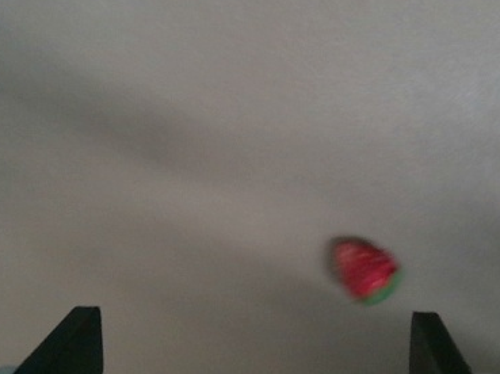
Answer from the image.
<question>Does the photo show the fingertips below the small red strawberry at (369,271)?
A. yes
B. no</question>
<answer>A.</answer>
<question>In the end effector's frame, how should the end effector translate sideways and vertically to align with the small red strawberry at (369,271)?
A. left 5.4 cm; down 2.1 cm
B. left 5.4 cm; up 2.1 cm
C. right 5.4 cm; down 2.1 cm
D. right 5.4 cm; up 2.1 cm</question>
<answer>C.</answer>
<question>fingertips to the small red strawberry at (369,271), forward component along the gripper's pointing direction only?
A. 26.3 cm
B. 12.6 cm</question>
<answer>B.</answer>
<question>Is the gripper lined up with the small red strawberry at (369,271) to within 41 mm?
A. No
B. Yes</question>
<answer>A.</answer>
